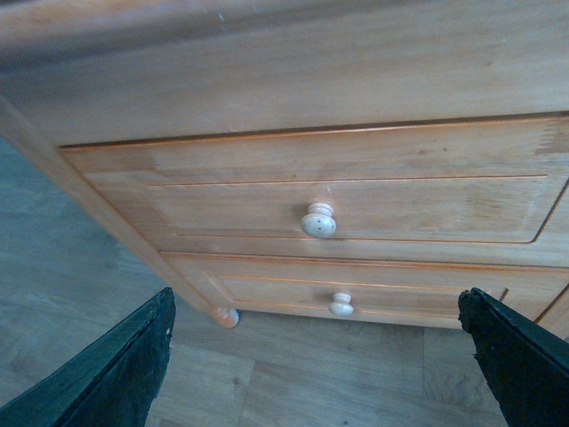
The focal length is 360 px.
### Does the top drawer at 447,187 appear on the right-hand side relative to the gripper? Reply YES or NO.
YES

### How far is the round pale knob at 340,307 from my fingertips?
Approx. 26.3 cm

### What's the camera's distance to the top drawer at 447,187?
Approx. 21.0 cm

